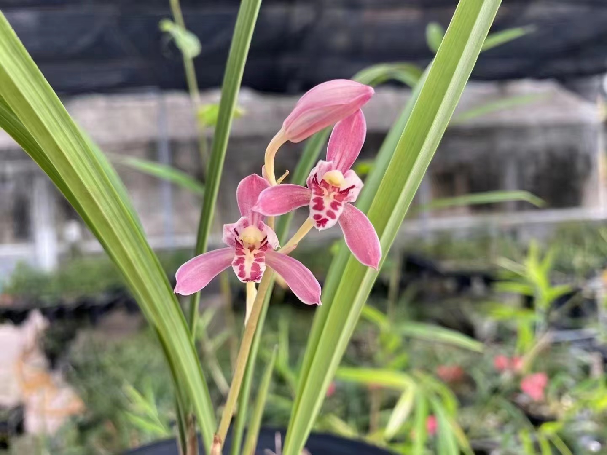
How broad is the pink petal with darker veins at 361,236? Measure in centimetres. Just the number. 1.0
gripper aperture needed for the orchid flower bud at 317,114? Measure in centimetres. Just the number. 1.2
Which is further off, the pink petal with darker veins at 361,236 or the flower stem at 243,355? flower stem
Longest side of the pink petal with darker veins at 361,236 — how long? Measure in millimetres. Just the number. 22
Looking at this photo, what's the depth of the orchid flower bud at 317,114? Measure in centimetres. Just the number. 15.4
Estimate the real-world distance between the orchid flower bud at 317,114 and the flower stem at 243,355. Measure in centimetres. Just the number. 9.0
